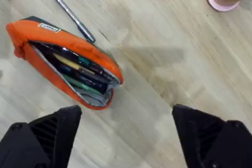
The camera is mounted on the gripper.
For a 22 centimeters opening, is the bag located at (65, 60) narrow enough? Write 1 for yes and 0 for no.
1
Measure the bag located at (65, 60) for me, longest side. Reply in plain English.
22.1 centimeters end to end.
